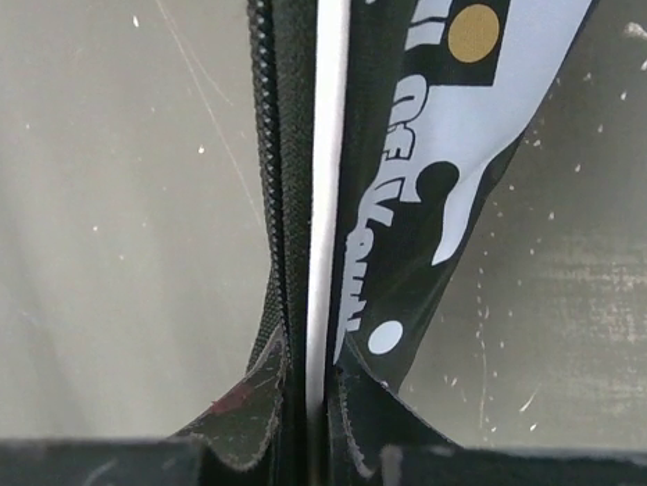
What's the camera's distance to the surface at x=9, y=322? Answer in a sentence. It's 0.564 meters away.
If I'm looking through this camera, how far away is the surface at x=160, y=17? Tell me briefly. Around 0.319 meters.
Compute the depth of the surface at x=79, y=122 in camera coordinates. Tell me briefly. Close to 0.395 meters.
i need the depth for the surface at x=175, y=303
Answer in a sentence. It's roughly 0.378 meters from the lens.
From where this photo was taken, how far away is the surface at x=285, y=52? Tell me briefly. Roughly 0.080 meters from the viewpoint.
From the camera, how far is the surface at x=569, y=97? Answer in a sentence. The depth is 0.200 meters.
Is distance camera to the surface at x=254, y=157 smaller than 0.2 meters? No
what's the real distance the surface at x=9, y=322 to the surface at x=175, y=303
Tell me briefly. Around 0.294 meters, point to point.
